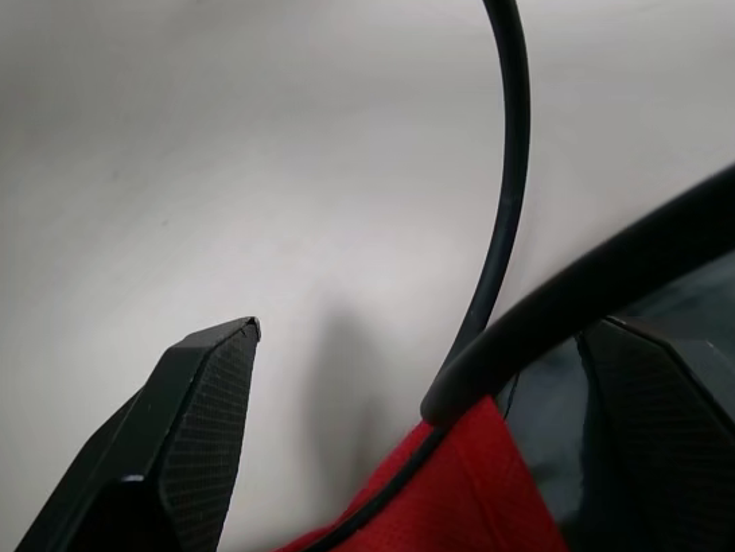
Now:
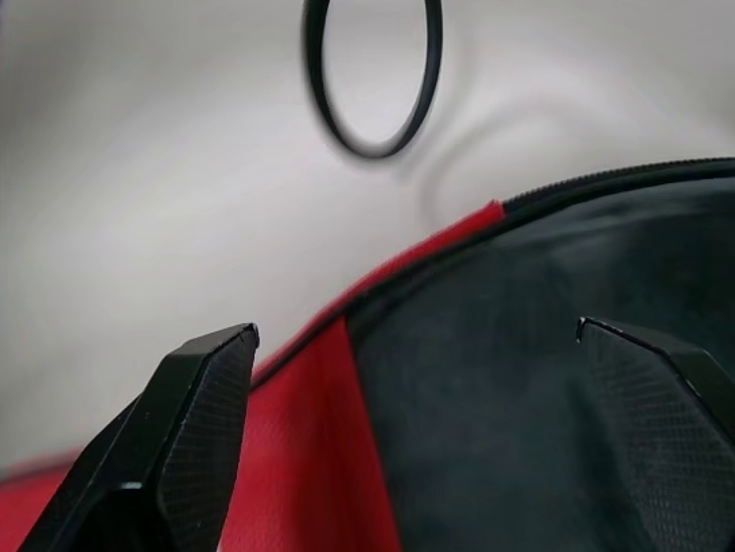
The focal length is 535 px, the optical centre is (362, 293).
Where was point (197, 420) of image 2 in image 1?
on the gripper
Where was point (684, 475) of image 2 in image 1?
on the gripper
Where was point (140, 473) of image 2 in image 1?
on the gripper
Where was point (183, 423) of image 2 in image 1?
on the gripper
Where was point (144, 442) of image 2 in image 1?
on the gripper
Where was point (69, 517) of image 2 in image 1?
on the gripper
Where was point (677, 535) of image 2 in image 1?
on the gripper
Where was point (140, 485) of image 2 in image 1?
on the gripper
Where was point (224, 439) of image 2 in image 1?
on the gripper
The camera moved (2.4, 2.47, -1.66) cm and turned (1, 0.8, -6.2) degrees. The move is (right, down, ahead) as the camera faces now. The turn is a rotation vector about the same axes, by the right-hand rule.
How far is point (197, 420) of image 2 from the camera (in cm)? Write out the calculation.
Match in image 1: it moves with the camera, so can't triangulate
Depth by eye: about 7.0 cm
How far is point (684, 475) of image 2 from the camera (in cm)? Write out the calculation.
Match in image 1: it moves with the camera, so can't triangulate
Depth by eye: about 7.2 cm
